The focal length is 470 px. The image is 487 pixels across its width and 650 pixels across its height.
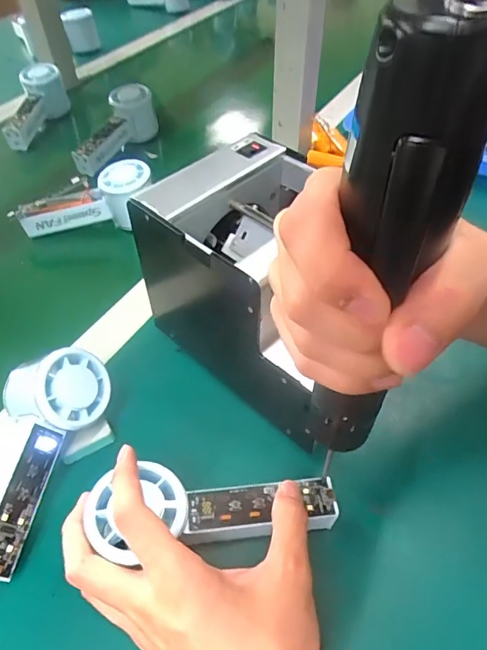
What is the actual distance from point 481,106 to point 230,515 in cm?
25.2

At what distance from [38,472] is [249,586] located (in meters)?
0.16

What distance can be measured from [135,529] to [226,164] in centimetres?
25.1

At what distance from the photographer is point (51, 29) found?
709 mm

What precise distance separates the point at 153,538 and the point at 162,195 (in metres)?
0.21

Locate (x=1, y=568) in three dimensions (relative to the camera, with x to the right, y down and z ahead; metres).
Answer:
(-0.147, 0.148, 0.282)

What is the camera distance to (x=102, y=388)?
1.138 feet

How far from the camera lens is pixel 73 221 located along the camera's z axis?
526 mm

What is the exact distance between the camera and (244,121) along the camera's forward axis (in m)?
1.45

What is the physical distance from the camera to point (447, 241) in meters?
0.15

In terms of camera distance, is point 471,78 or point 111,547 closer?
point 471,78

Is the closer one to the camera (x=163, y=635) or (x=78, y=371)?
(x=163, y=635)

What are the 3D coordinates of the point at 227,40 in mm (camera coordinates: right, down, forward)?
(-42, -734, 1201)

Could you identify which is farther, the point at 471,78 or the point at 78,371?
the point at 78,371

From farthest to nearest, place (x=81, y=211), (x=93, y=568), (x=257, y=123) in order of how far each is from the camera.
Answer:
1. (x=257, y=123)
2. (x=81, y=211)
3. (x=93, y=568)

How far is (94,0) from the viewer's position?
114.3cm

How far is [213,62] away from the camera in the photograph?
1217mm

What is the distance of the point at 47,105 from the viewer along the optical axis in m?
0.70

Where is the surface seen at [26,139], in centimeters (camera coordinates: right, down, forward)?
(-30.2, -25.7, 64.6)

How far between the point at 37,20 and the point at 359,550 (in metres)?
0.82

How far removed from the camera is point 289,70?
53.2 cm

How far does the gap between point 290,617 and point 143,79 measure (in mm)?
1411

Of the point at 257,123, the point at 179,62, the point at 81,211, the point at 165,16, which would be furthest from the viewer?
the point at 257,123
